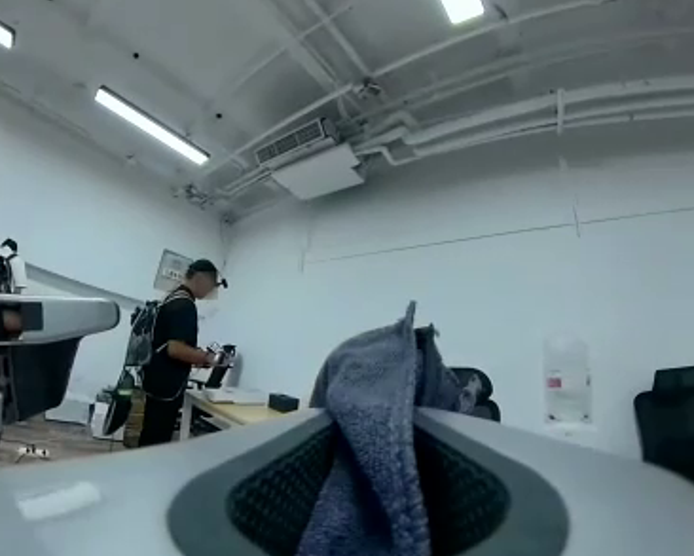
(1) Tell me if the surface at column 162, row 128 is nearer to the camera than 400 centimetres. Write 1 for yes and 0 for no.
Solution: 1
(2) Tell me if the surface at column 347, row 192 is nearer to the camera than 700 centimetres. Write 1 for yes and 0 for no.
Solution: 1
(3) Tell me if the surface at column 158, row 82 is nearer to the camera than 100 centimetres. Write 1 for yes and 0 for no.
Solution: 0
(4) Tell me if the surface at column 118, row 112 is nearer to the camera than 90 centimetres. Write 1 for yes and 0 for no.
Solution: 0
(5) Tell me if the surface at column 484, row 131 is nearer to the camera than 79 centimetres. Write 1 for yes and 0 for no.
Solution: 0
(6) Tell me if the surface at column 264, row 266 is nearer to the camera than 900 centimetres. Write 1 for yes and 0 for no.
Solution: 1
